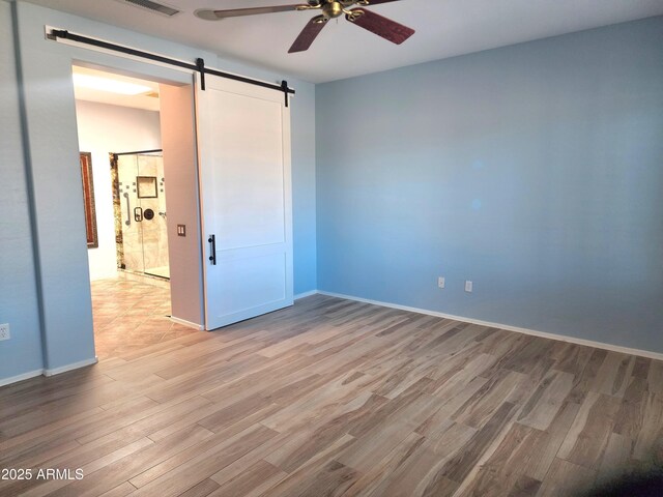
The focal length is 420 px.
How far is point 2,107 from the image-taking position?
283 centimetres

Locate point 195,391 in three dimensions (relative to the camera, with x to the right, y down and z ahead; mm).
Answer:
(-954, 1004, 2926)

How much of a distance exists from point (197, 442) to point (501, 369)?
2291mm

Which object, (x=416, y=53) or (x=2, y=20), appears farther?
(x=416, y=53)

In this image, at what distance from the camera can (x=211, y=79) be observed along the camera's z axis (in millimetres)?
3936

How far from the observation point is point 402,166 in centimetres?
470

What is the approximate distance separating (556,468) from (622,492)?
0.89ft

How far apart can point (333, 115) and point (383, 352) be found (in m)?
3.06

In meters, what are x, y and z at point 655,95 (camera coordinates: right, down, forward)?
(2.56, -1.21, 3.30)

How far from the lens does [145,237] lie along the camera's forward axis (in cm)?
696

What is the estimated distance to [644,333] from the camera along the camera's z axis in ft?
11.5

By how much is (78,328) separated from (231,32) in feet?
8.82

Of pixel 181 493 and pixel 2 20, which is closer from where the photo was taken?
pixel 181 493

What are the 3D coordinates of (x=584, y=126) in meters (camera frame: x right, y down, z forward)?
(2.18, -1.05, 3.60)

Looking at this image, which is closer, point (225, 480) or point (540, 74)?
point (225, 480)

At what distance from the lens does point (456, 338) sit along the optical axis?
156 inches

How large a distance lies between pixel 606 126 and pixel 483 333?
2104mm

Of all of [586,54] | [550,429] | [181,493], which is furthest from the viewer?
[586,54]

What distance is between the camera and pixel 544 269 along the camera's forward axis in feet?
12.8

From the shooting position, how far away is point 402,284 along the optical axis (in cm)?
487

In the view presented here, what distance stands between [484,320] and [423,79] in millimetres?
2613

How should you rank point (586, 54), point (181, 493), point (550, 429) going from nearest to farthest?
point (181, 493) < point (550, 429) < point (586, 54)

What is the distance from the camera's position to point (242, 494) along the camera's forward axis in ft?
6.35
